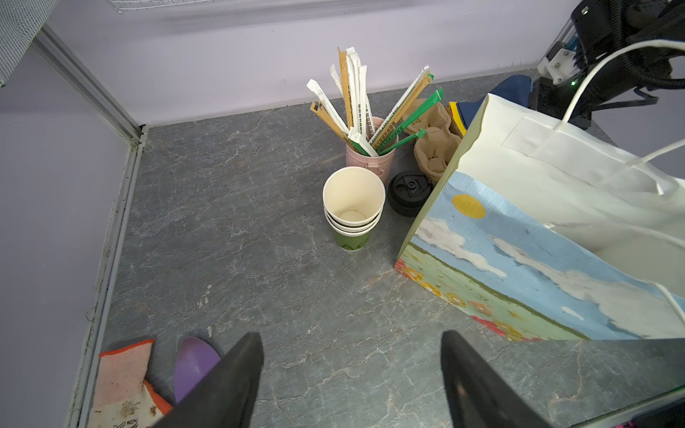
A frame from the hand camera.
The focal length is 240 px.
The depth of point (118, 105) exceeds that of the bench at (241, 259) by 4.7 in.
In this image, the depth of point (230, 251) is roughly 17.8 in.
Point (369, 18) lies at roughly 21.5 in from the camera.
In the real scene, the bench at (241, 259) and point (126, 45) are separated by 18.4 in, point to point.
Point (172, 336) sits 15.3 in from the camera.
